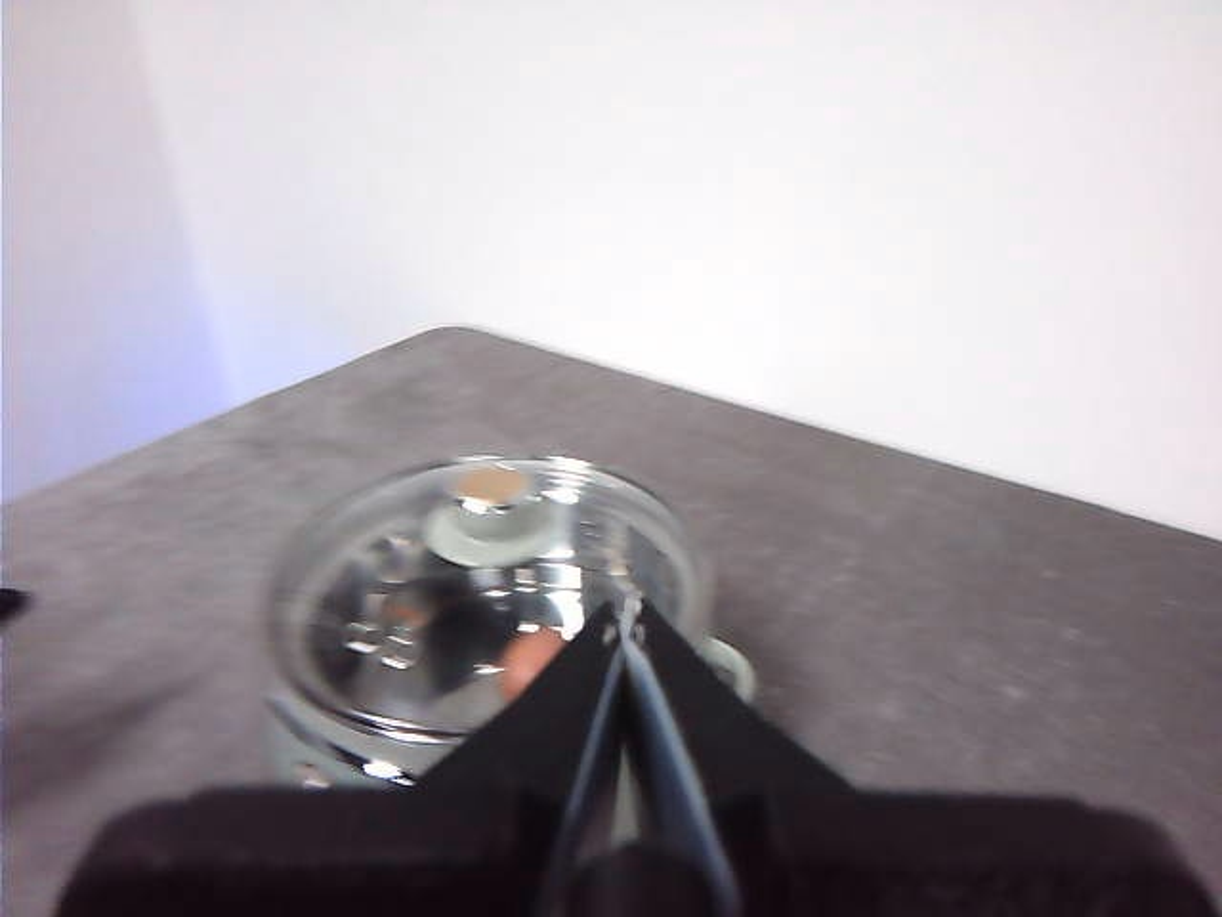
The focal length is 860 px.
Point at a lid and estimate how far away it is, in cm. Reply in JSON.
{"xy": [426, 597], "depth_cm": 56.8}
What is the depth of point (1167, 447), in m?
0.730
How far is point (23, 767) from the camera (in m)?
0.538
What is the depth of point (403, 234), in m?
1.165
